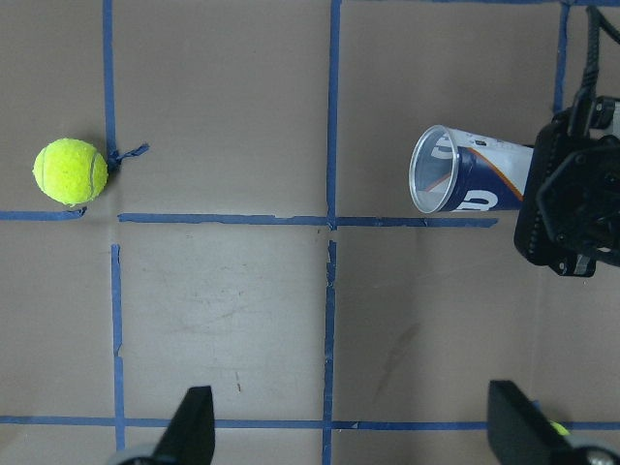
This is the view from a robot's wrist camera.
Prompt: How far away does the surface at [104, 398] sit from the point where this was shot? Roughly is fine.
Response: Around 52 centimeters.

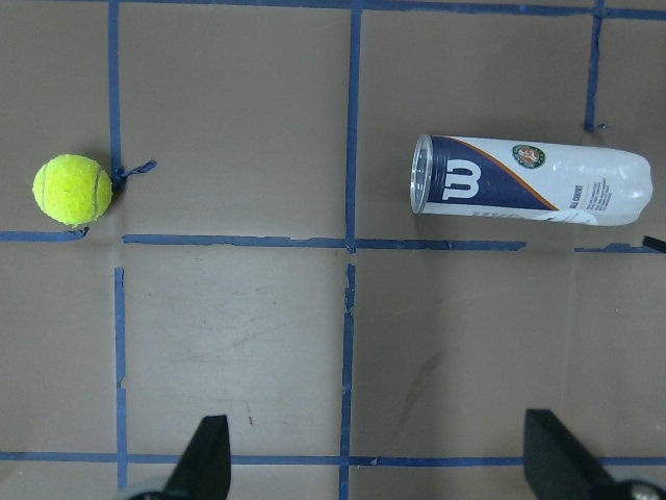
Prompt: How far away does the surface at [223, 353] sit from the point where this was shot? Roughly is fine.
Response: Around 51 centimeters.

